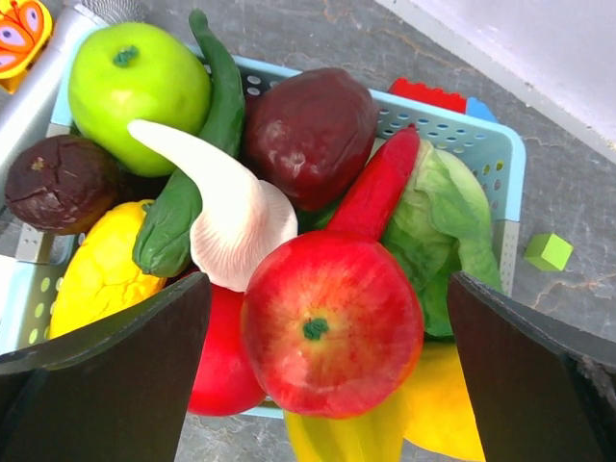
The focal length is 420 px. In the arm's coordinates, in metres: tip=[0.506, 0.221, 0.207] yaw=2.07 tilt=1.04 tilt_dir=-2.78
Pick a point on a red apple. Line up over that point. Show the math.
Red apple: pixel (331, 322)
Where the gripper would land: (328, 279)
Error right in the image ≈ 0.000 m
Error up in the image ≈ -0.015 m
Image right, in the arm's axes = (cos(yaw), sin(yaw)) = (cos(2.07), sin(2.07)) = (-0.479, 0.878)
Image up, in the arm's axes = (-sin(yaw), cos(yaw)) = (-0.878, -0.479)
Move = error right × image right + error up × image up = 0.000 × (-0.479, 0.878) + (-0.015) × (-0.878, -0.479) = (0.013, 0.007) m
Target = tip + move = (0.506, 0.221) + (0.013, 0.007) = (0.519, 0.228) m
Distance to move = √(0.013² + 0.007²) = 0.015 m
Lined up before the move (within 0.02 m)? 0.015 < 0.02, so yes
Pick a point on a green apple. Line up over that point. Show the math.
Green apple: pixel (139, 81)
Where the gripper would land: (328, 279)
Error right in the image ≈ -0.083 m
Error up in the image ≈ 0.099 m
Image right, in the arm's axes = (cos(yaw), sin(yaw)) = (cos(2.07), sin(2.07)) = (-0.479, 0.878)
Image up, in the arm's axes = (-sin(yaw), cos(yaw)) = (-0.878, -0.479)
Move = error right × image right + error up × image up = -0.083 × (-0.479, 0.878) + 0.099 × (-0.878, -0.479) = (-0.047, -0.120) m
Target = tip + move = (0.506, 0.221) + (-0.047, -0.120) = (0.459, 0.101) m
Distance to move = √((-0.047)² + (-0.120)²) = 0.129 m
Lined up before the move (within 0.02 m)? 0.129 ≥ 0.02, so no
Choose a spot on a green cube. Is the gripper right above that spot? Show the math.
Green cube: pixel (550, 250)
Where the gripper would land: (328, 279)
Error right in the image ≈ 0.228 m
Error up in the image ≈ 0.028 m
Image right, in the arm's axes = (cos(yaw), sin(yaw)) = (cos(2.07), sin(2.07)) = (-0.479, 0.878)
Image up, in the arm's axes = (-sin(yaw), cos(yaw)) = (-0.878, -0.479)
Move = error right × image right + error up × image up = 0.228 × (-0.479, 0.878) + 0.028 × (-0.878, -0.479) = (-0.134, 0.187) m
Target = tip + move = (0.506, 0.221) + (-0.134, 0.187) = (0.372, 0.408) m
Distance to move = √((-0.134)² + 0.187²) = 0.230 m
Lined up (within 0.02 m)? 0.230 ≥ 0.02, so no
